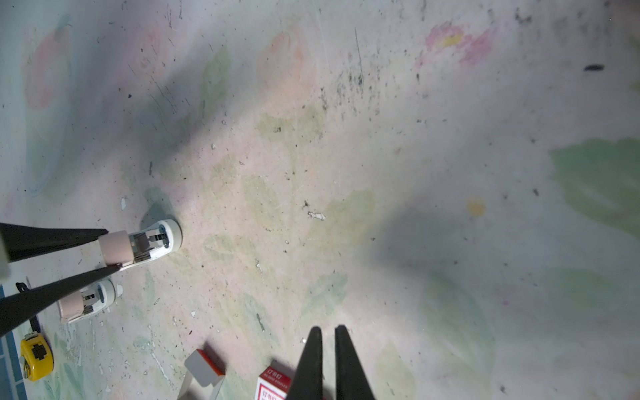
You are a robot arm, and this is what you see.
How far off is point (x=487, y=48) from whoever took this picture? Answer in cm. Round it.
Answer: The distance between the lens and point (x=487, y=48) is 10 cm.
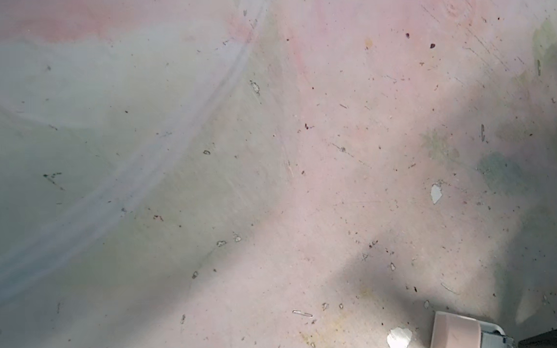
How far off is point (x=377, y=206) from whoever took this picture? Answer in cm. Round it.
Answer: The distance between the lens and point (x=377, y=206) is 21 cm.
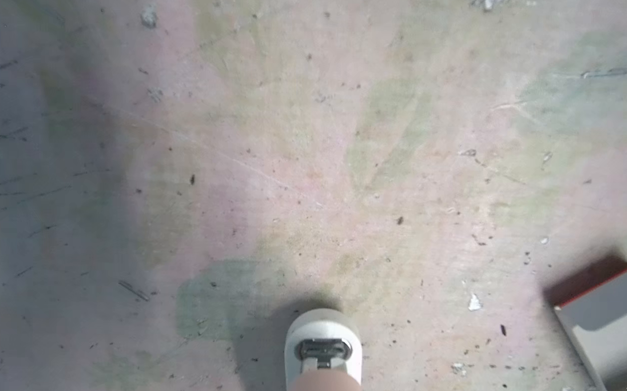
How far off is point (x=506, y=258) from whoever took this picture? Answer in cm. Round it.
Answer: The distance between the lens and point (x=506, y=258) is 12 cm.
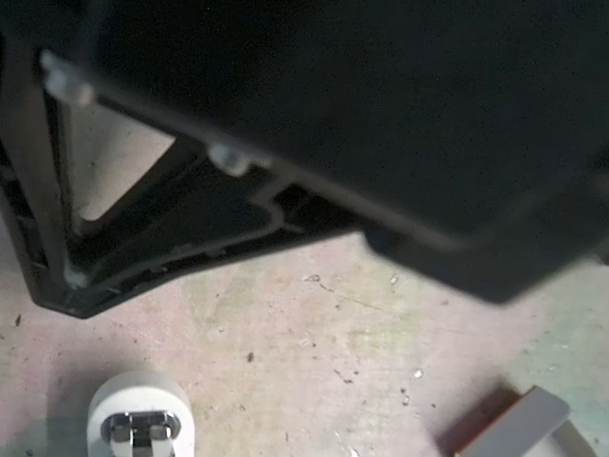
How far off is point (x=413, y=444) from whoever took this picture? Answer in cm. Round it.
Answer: The distance between the lens and point (x=413, y=444) is 16 cm.
